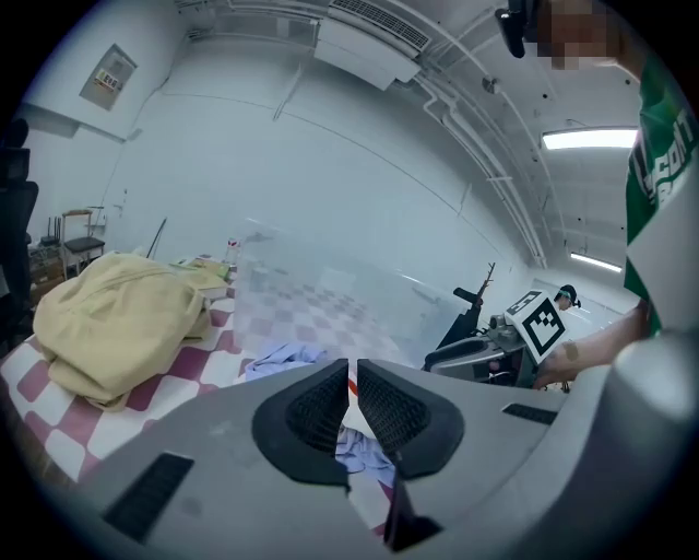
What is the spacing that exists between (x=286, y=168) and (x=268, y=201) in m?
0.368

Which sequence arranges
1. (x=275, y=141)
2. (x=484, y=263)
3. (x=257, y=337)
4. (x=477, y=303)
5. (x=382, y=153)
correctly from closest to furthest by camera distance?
(x=257, y=337) → (x=275, y=141) → (x=382, y=153) → (x=477, y=303) → (x=484, y=263)

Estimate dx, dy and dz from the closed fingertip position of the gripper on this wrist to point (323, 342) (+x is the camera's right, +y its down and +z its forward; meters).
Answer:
(-0.073, 0.090, 0.248)

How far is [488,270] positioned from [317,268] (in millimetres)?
3632

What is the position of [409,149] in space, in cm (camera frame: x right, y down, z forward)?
(68.7, -158.9, 164.5)

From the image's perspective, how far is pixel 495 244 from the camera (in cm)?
256.9

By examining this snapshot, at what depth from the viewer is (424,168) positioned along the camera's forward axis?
1772 millimetres

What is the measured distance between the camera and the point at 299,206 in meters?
1.508

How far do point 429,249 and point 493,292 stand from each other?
228.0 centimetres

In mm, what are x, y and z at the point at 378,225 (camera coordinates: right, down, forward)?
(295, -613, 1812)

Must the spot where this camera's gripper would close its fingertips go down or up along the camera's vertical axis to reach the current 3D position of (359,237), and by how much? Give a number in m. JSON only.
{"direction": "up", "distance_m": 0.517}

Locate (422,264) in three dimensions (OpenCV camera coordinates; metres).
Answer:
(0.946, -0.214, 2.142)

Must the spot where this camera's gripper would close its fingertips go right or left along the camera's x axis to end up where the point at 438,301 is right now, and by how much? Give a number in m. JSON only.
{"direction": "right", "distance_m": 0.205}

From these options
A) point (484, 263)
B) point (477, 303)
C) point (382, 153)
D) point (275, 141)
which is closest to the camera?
point (275, 141)

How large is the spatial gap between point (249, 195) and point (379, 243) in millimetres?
1457

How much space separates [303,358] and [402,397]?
0.907ft

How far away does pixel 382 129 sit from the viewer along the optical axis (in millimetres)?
1490

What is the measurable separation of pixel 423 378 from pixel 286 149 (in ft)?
6.318

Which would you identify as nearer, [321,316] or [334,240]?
[321,316]

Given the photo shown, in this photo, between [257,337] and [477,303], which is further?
[477,303]

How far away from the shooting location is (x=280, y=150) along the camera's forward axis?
1.284 m

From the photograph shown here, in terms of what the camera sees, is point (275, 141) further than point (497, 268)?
No

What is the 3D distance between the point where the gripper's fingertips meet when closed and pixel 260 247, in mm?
257

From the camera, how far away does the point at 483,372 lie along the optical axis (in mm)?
157

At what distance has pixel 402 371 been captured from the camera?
88 mm

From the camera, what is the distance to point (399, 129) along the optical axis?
1.535 meters

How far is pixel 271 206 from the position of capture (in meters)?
1.424
